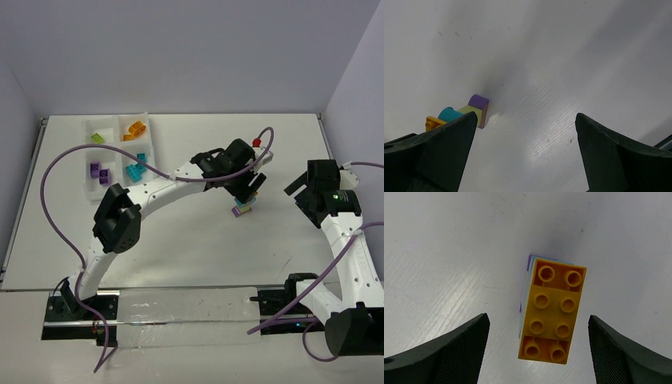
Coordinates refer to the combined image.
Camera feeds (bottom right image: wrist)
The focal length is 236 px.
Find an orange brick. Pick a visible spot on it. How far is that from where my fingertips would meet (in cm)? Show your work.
Where the fingertips would meet: at (537, 318), depth ≈ 14.9 cm
Orange brick: at (551, 310), depth ≈ 13.9 cm
Forward = object depth − fingertip depth = 13.9 − 14.9 = -1.0 cm
Right of the fingertips ≈ 0.8 cm
Down from the fingertips ≈ -0.6 cm
Straight-line distance = √(forward² + right² + down²) = √((-1.0)² + 0.8² + (-0.6)²) = 1.4 cm
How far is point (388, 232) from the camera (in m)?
0.23
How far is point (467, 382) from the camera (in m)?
0.11
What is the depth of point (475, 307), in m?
0.25
